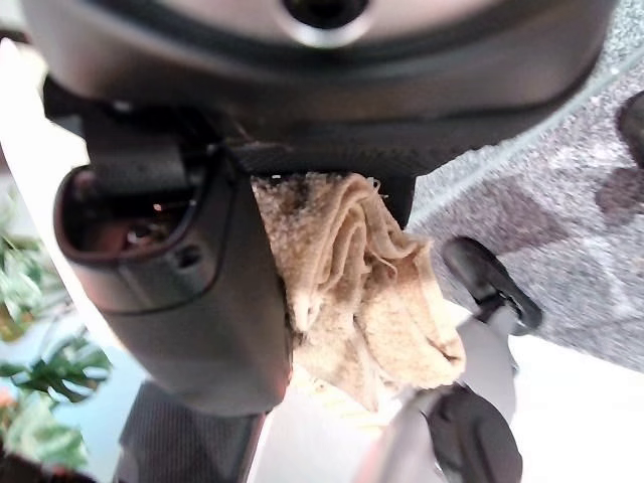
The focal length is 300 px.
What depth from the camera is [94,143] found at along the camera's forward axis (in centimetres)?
5.0

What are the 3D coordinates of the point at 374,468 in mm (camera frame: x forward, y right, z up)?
(222, 40, -157)

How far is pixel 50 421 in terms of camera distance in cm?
84.0

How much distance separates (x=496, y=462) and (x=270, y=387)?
0.761 feet

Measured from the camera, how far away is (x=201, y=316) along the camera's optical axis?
6.3 centimetres

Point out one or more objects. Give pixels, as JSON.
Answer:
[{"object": "cloth", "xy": [368, 288]}]

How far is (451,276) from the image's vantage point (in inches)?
22.35

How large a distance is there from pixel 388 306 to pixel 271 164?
61mm

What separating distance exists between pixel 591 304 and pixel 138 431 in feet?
1.93

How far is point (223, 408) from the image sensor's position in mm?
96

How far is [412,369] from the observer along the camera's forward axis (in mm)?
114

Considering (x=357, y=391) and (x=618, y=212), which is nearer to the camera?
(x=357, y=391)

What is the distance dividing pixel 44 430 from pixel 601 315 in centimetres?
128.8

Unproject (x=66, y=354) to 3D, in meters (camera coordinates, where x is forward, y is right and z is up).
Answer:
(0.895, -0.737, -0.301)

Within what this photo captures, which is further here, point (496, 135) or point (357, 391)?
point (357, 391)

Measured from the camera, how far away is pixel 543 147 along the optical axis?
44.0 centimetres

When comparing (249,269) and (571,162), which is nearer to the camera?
(249,269)

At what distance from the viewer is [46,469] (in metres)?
0.13
